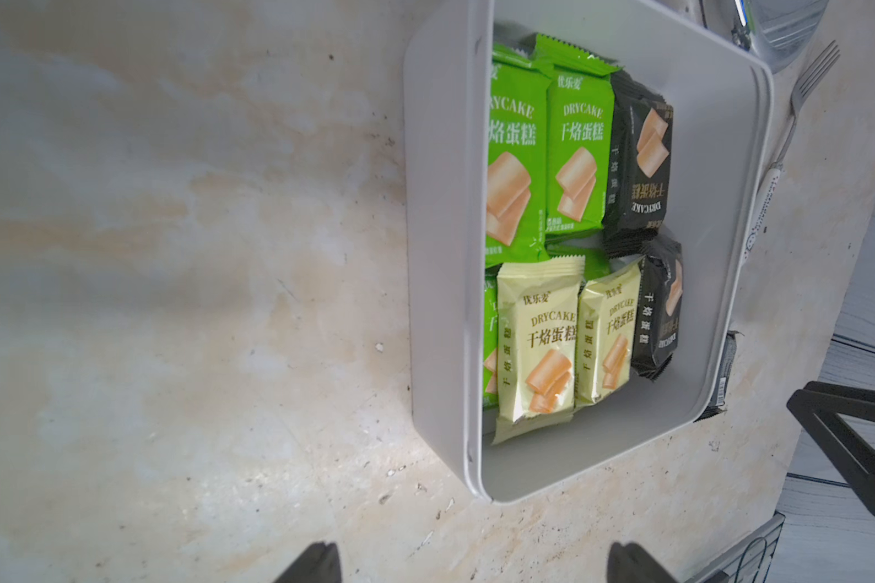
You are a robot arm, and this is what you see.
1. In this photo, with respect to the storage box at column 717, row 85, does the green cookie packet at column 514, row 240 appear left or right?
left
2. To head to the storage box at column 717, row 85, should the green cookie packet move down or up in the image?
up
